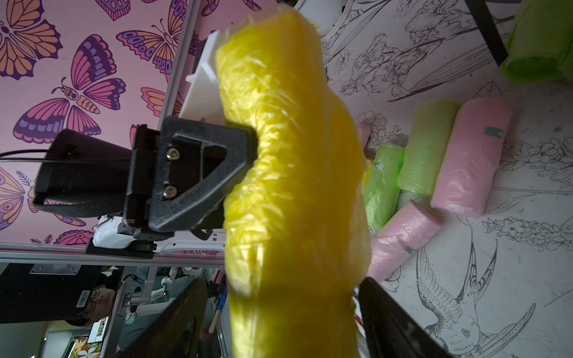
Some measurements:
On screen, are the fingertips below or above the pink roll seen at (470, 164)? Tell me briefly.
The fingertips appear below the pink roll seen at (470, 164) in the frame.
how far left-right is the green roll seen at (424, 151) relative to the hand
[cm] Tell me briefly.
20.8 cm to the right, roughly.
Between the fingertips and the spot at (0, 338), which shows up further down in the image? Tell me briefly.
In the image, the spot at (0, 338) appears further down.
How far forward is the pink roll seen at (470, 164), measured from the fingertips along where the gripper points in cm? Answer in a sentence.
It's 16.5 cm.
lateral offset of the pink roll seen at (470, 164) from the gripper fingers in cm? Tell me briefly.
Should be 23.0 cm to the right.
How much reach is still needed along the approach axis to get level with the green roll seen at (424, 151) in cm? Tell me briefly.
Still 21.7 cm.
